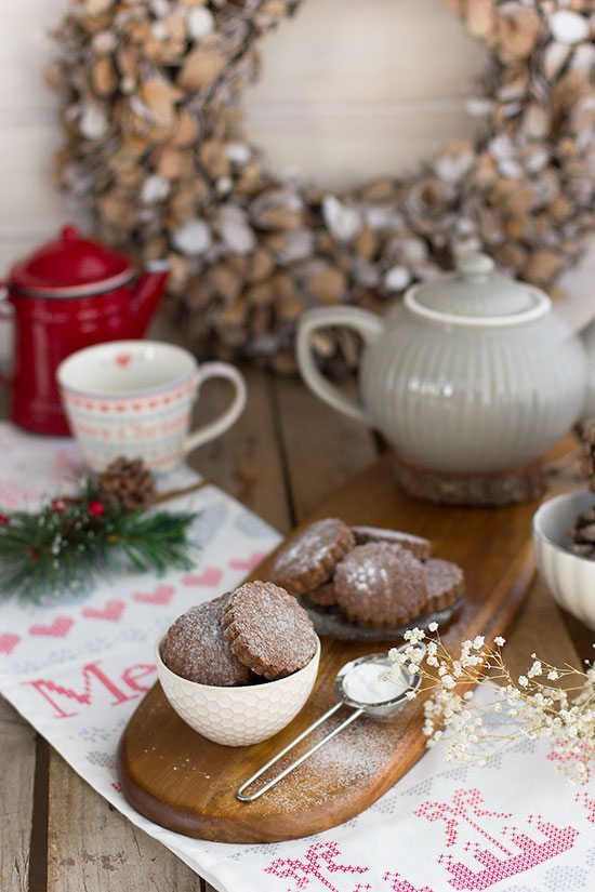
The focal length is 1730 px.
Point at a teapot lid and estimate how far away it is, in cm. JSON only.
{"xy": [477, 296], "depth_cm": 118.3}
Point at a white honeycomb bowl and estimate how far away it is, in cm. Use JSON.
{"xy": [238, 703], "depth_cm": 92.0}
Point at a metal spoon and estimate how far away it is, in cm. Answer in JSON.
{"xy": [342, 702], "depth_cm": 98.1}
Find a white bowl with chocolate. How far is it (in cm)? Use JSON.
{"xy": [240, 664], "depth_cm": 93.1}
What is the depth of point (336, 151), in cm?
154.0
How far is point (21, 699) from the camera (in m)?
1.03
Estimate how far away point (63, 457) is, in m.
1.35
